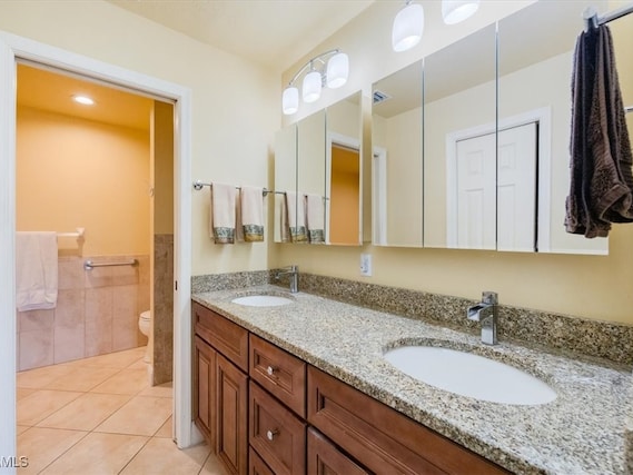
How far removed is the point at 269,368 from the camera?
3.65ft

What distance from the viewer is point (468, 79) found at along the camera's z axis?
45.8 inches

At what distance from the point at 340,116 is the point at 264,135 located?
656mm

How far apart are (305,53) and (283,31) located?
9.3 inches

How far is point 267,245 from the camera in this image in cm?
216

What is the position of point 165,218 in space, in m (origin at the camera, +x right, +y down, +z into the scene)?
(-1.22, -0.15, 2.47)

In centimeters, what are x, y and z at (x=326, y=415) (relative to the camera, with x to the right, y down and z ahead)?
(3, 50, 87)

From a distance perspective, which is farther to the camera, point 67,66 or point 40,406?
point 40,406

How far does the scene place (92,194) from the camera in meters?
2.96

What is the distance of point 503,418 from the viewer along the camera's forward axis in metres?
0.60

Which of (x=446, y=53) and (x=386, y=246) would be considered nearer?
(x=446, y=53)

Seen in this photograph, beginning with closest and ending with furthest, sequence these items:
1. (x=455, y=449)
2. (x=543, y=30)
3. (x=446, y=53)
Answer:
1. (x=455, y=449)
2. (x=543, y=30)
3. (x=446, y=53)

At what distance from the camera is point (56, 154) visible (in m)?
2.78

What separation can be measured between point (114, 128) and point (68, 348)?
7.03ft

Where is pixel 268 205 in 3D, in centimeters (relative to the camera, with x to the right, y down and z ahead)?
(-33, -22, 215)

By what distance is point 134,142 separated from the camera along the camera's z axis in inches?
126

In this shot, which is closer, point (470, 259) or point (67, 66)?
point (470, 259)

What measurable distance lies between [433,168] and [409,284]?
50cm

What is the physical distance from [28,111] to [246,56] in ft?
7.05

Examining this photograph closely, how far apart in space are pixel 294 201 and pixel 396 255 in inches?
32.1

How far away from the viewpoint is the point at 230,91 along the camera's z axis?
199 centimetres

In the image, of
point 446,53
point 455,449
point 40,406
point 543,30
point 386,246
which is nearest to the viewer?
point 455,449

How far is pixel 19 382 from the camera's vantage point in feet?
7.81
